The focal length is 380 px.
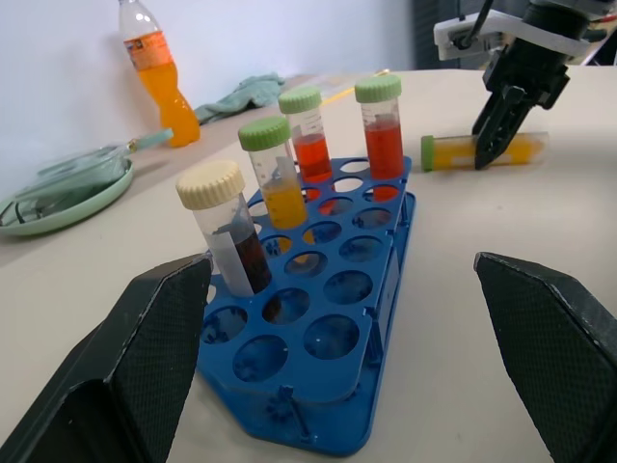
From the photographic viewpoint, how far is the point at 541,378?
74mm

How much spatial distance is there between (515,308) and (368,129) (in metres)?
0.23

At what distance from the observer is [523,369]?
0.263 feet

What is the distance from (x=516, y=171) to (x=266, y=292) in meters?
0.28

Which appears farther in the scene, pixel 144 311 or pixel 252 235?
pixel 252 235

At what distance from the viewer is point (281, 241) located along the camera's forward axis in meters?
0.27

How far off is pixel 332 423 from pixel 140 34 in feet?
2.09

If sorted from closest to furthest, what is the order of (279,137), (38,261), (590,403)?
(590,403) → (279,137) → (38,261)

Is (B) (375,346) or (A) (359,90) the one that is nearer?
(B) (375,346)

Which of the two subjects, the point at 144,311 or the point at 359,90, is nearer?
the point at 144,311

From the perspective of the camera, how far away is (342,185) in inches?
12.85

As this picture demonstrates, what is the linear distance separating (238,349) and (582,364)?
0.496 feet

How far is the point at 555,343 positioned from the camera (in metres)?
0.07

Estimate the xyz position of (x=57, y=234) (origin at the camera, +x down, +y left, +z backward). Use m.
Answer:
(0.005, 0.338, -0.510)

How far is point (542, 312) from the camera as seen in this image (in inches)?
2.88

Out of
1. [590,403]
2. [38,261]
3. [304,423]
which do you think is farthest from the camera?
[38,261]

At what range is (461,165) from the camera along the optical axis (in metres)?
0.38

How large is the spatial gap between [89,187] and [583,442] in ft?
1.99

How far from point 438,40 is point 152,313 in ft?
1.15

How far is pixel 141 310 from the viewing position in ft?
0.22

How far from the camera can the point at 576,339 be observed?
0.209 ft

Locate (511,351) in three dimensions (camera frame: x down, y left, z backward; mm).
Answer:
(27, -46, -85)

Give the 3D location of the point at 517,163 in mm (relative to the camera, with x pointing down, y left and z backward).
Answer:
(-65, -200, -365)
